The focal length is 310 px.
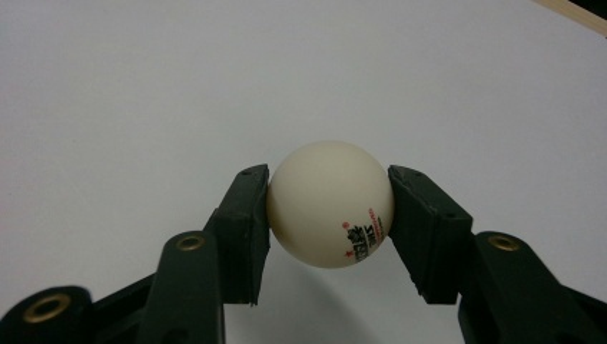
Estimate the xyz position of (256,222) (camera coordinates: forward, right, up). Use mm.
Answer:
(76, -11, -12)

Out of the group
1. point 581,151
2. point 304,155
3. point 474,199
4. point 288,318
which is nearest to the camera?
point 304,155

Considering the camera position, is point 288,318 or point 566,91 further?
point 566,91

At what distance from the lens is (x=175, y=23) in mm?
218

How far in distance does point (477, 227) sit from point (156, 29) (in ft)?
0.775

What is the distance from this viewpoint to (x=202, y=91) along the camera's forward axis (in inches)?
7.45

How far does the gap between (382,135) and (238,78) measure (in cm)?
9.7

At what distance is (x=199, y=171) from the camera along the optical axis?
163 mm

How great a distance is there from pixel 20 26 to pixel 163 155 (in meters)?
0.143

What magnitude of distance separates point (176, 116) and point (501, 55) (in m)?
0.240

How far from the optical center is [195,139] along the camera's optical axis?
0.172 m

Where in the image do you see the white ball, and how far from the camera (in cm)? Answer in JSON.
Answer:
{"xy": [329, 205], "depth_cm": 8.0}

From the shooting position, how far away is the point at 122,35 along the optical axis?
8.15 inches

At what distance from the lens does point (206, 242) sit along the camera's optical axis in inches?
2.69

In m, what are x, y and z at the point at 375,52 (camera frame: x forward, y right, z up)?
(0.224, 0.053, 0.086)

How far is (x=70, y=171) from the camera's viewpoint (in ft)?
0.509

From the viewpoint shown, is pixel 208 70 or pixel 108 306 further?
pixel 208 70

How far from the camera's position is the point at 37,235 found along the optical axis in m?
0.138
